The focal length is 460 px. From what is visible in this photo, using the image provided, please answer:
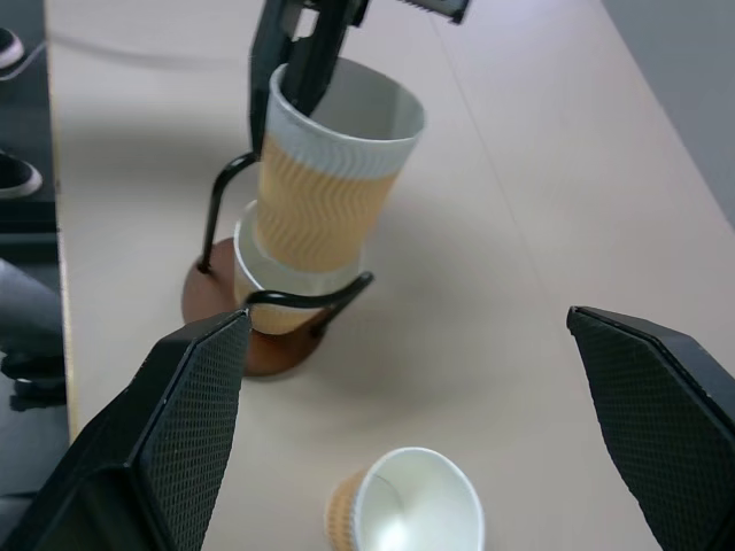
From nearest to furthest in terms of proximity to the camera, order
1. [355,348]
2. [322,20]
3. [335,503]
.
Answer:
[322,20] < [335,503] < [355,348]

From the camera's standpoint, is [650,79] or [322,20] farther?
[650,79]

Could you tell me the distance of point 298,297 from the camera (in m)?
0.220

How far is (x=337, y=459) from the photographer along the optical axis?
0.308 meters

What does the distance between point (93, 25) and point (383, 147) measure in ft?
1.147

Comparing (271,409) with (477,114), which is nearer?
(271,409)

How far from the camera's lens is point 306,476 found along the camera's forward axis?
296mm

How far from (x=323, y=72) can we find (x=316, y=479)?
0.245 m

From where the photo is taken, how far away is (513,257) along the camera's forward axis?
447 millimetres

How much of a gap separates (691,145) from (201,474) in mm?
816

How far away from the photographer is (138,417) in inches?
2.45

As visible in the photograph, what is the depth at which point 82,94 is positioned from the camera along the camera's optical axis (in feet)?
1.142

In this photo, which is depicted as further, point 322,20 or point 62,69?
point 62,69

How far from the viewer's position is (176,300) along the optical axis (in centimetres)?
31.2

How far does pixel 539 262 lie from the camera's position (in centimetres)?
45.7

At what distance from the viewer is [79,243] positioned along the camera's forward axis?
30.3 cm

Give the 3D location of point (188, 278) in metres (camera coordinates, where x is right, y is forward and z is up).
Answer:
(-0.121, 0.316, -0.002)

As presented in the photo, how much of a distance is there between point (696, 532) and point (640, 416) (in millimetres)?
18

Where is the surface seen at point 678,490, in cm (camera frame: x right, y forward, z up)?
(4.8, 6.8, -3.2)

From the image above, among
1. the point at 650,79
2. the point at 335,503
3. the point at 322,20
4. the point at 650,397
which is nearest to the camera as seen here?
the point at 650,397

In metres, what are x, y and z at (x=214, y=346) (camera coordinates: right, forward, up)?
(-0.026, 0.081, -0.013)

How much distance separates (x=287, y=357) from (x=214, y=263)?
86mm

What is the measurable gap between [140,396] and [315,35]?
166 millimetres
